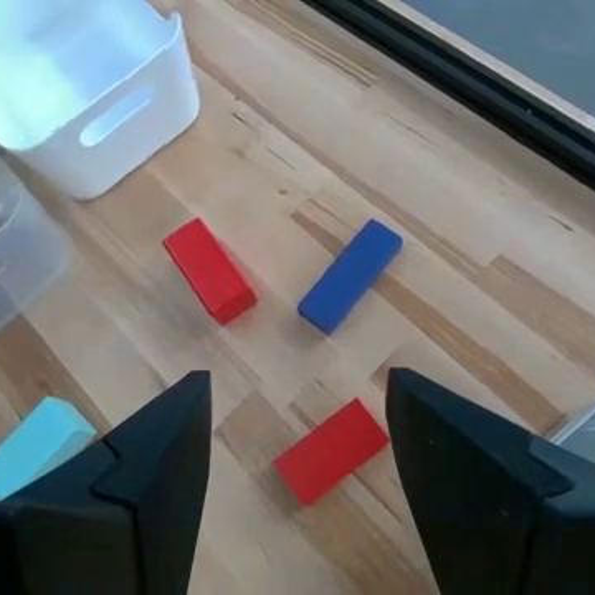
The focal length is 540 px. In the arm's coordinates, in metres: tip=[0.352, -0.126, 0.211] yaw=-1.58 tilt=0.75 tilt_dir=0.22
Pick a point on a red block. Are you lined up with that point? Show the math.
Red block: at (346, 440)
Spot straight below the gripper: (350, 462)
Gap right in the picture ≈ -0.001 m
Gap up in the picture ≈ 0.012 m
Picture right, in the arm's axes = (cos(yaw), sin(yaw)) = (cos(-1.58), sin(-1.58)) = (-0.009, -1.000)
Picture up, in the arm's axes = (-sin(yaw), cos(yaw)) = (1.000, -0.009)
Move = gap right * picture right + gap up * picture up = -0.001 * (-0.009, -1.000) + 0.012 * (1.000, -0.009) = (0.012, 0.001) m
Target = tip + move = (0.352, -0.126) + (0.012, 0.001) = (0.364, -0.125) m
Length of the move = sqrt(0.012^2 + 0.001^2) = 0.012 m
Lined up (within 0.02 m)? 0.012 < 0.02, so yes
